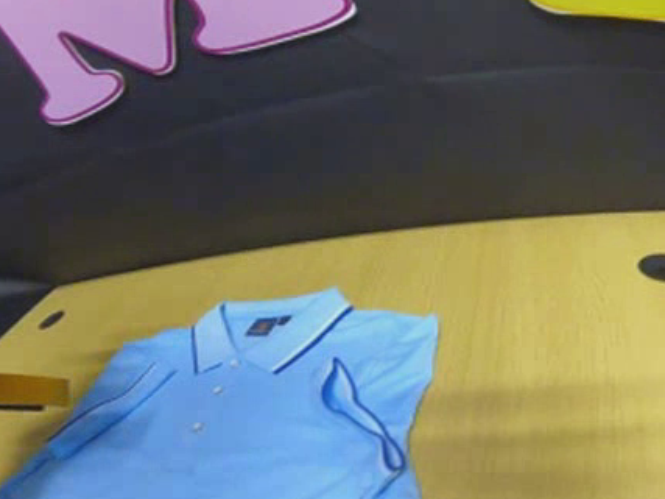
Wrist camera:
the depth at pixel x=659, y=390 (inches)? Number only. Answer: 10.7
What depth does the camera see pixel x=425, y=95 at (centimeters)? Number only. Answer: 45.5
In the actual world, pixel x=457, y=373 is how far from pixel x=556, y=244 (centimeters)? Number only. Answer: 23.7
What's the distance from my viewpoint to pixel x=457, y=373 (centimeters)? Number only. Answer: 34.9
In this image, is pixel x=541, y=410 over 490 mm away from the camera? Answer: Nope.
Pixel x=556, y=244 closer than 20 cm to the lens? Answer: Nope.
